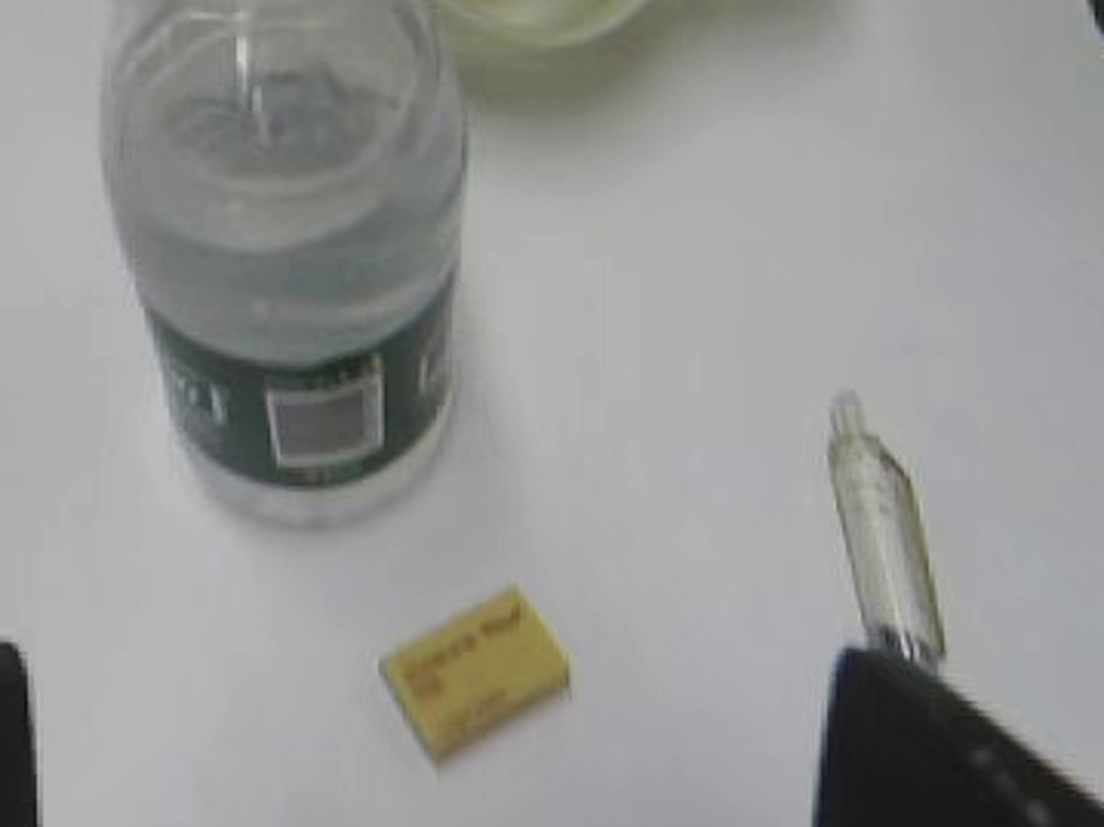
If the aim is to nudge the eraser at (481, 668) so it ends up further from the bottle at (281, 106), should the gripper contact the eraser on its right or left side from the camera's perspective? -> Left
In a photo editor, should I drag the eraser left or right to bring it horizontally closer to the bottle at (281, 106)? -> Left
If the items were listed from top to bottom as they appear in the image, would the bottle at (281, 106) come before the eraser? -> Yes
